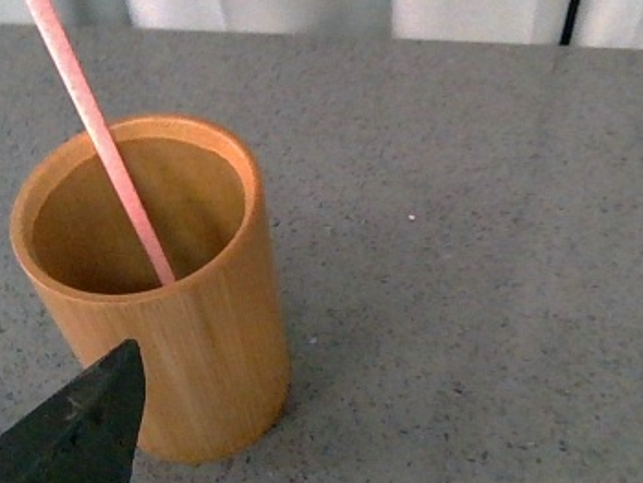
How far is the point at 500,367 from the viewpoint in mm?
340

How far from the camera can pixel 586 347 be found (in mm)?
344

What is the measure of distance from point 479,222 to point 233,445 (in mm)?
175

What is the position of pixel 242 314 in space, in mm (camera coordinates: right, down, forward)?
(-27, 25, 256)

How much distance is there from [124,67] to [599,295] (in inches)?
13.19

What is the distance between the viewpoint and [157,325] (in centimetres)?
23.2

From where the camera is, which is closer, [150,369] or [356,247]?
[150,369]

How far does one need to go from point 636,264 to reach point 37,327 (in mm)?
303

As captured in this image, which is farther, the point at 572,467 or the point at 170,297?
the point at 572,467

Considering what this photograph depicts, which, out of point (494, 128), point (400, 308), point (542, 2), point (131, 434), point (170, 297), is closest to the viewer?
point (131, 434)

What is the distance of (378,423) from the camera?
32.7 cm

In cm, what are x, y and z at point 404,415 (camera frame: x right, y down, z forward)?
(3.7, 7.7, 32.9)

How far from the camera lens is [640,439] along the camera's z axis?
0.314 metres

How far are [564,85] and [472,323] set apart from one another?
0.194m

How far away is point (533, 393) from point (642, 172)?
0.162 m

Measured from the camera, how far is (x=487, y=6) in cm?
47.8

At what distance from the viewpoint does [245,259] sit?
242mm

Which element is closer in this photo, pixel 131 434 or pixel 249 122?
pixel 131 434

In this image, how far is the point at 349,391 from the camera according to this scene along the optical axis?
1.108 feet

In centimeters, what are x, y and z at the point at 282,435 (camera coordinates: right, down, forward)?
(-1.6, 8.4, 32.7)

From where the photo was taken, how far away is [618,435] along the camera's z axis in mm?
316

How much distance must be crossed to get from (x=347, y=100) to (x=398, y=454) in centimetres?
23.1

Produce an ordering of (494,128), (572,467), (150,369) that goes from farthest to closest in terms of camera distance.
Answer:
(494,128), (572,467), (150,369)
